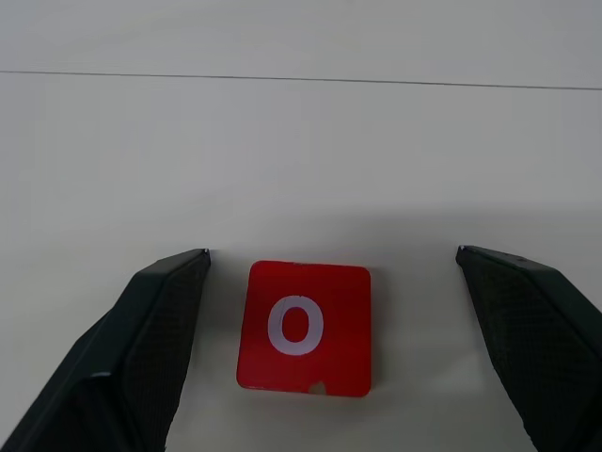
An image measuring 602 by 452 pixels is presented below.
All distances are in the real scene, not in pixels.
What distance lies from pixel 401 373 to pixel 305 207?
52mm

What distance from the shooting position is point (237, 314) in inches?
4.06

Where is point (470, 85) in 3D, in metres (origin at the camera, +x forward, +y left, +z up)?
(0.134, -0.064, 0.052)

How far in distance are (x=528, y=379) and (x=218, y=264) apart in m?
0.078

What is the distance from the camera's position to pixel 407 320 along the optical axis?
100 millimetres

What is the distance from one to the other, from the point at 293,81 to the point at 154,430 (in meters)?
0.115

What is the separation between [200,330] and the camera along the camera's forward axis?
10.1cm

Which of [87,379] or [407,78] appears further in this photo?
[407,78]

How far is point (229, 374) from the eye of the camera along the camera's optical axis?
97 millimetres

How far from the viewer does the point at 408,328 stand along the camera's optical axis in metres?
0.099

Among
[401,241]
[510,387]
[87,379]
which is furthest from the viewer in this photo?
[401,241]

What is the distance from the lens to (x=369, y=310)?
0.090m

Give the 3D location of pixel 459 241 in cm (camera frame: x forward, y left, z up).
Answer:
(10.6, -4.7, -0.4)

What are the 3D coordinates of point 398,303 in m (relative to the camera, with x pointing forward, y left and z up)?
(0.101, -0.028, -0.021)

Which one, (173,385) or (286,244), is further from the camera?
(286,244)

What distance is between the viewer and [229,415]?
93 mm

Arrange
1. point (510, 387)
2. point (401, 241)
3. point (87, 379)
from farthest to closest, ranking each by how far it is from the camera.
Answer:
point (401, 241), point (510, 387), point (87, 379)

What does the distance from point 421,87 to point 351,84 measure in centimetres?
2.5

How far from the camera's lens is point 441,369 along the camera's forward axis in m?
0.094

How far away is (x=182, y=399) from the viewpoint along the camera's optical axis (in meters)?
0.093

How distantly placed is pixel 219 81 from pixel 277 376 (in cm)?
10.3

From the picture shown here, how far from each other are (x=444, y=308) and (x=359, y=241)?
0.095ft

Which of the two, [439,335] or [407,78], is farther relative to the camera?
[407,78]
